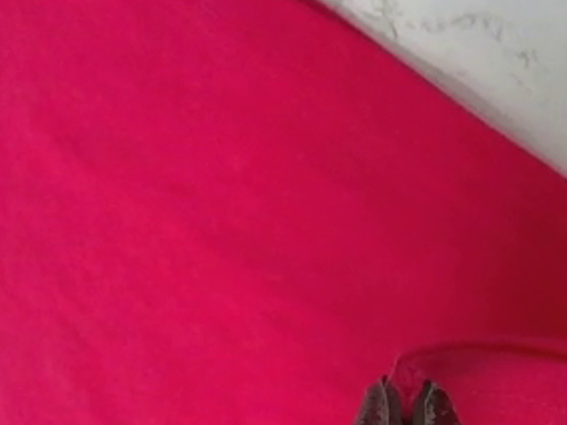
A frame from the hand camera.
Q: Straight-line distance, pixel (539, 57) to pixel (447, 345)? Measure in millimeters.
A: ~78 mm
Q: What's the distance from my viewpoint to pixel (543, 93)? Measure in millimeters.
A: ~174 mm
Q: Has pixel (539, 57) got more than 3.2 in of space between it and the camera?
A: yes
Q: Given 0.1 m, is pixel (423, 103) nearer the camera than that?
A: no
